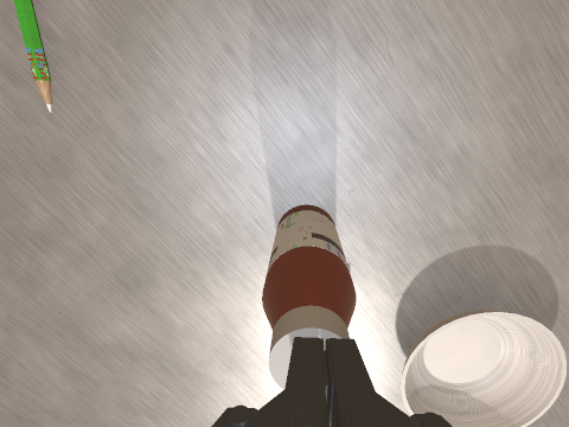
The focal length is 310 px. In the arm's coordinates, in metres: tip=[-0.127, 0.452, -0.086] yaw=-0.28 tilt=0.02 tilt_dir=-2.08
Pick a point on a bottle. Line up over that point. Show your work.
Bottle: at (306, 285)
Going straight down, the gripper lands at: (322, 348)
Error right in the picture: about -0.006 m
Error up in the picture: about 0.009 m
Picture right, in the arm's axes = (cos(yaw), sin(yaw)) = (cos(-0.28), sin(-0.28)) = (0.961, -0.276)
Picture up, in the arm's axes = (-sin(yaw), cos(yaw)) = (0.276, 0.961)
Move = error right * picture right + error up * picture up = -0.006 * (0.961, -0.276) + 0.009 * (0.276, 0.961) = (-0.003, 0.010) m
Goal = tip + move = (-0.127, 0.452) + (-0.003, 0.010) = (-0.130, 0.462) m
Distance to move = sqrt((-0.003)^2 + 0.010^2) = 0.010 m
Already lined up (within 0.02 m)? 0.010 < 0.02, so yes
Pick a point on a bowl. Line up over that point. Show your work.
Bowl: at (484, 370)
Going straight down, the gripper lands at: (322, 348)
Error right in the picture: about 0.151 m
Error up in the picture: about -0.125 m
Picture right, in the arm's axes = (cos(yaw), sin(yaw)) = (cos(-0.28), sin(-0.28)) = (0.961, -0.276)
Picture up, in the arm's axes = (-sin(yaw), cos(yaw)) = (0.276, 0.961)
Move = error right * picture right + error up * picture up = 0.151 * (0.961, -0.276) + (-0.125) * (0.276, 0.961) = (0.111, -0.162) m
Goal = tip + move = (-0.127, 0.452) + (0.111, -0.162) = (-0.016, 0.290) m
Distance to move = sqrt(0.111^2 + (-0.162)^2) = 0.196 m
Already lined up (within 0.02 m)? 0.196 >= 0.02, so no
